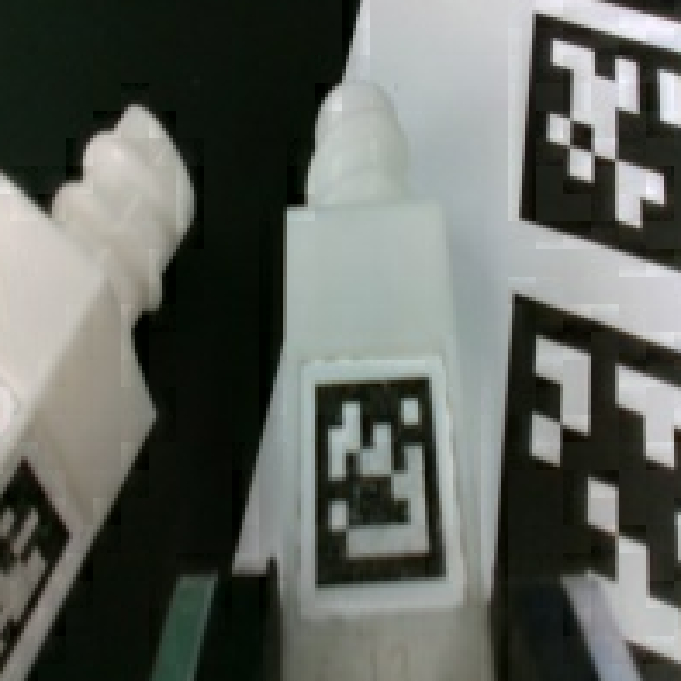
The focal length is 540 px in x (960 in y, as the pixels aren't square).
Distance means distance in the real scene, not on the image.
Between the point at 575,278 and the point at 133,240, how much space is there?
10.4cm

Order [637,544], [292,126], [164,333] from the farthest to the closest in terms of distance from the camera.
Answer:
[292,126] > [164,333] > [637,544]

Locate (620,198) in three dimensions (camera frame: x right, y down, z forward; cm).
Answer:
(7.3, -2.1, 14.2)

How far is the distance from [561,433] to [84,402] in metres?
0.099

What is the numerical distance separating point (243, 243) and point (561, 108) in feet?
0.300

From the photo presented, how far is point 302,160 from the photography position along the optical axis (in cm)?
15.0

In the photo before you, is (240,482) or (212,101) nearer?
(240,482)

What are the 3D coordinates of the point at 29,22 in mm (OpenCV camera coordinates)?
(-97, -56, 172)

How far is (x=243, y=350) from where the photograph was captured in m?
0.131

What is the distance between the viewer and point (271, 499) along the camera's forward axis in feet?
0.388

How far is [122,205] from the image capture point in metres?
0.115

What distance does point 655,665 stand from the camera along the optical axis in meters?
0.105

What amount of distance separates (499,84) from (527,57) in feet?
0.037

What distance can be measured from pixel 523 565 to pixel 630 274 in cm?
5.4

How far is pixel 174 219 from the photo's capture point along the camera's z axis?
0.121 metres

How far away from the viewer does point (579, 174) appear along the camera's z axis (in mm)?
145

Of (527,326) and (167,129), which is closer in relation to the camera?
(527,326)

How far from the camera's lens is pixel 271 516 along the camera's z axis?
117mm

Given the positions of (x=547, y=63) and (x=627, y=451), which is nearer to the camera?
(x=627, y=451)

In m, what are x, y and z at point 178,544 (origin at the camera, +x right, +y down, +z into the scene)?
(-0.034, 0.024, 0.116)

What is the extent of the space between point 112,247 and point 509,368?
0.089 metres

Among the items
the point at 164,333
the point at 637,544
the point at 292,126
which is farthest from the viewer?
the point at 292,126

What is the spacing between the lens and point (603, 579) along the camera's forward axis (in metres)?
0.111
